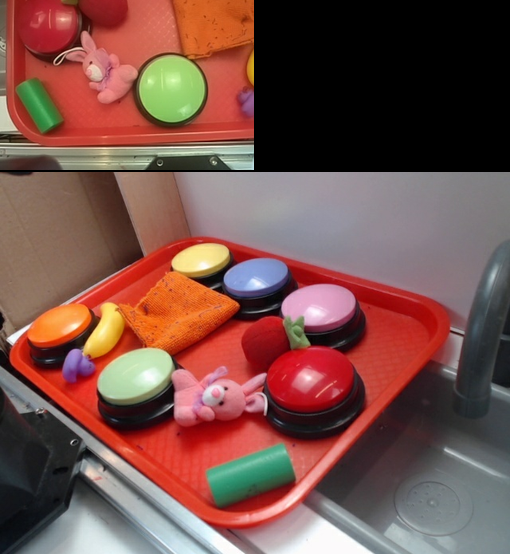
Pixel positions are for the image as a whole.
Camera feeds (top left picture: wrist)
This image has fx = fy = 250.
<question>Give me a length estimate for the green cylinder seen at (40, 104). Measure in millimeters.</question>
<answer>66</answer>
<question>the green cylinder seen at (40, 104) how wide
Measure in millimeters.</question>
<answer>29</answer>
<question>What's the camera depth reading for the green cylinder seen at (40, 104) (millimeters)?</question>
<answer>282</answer>
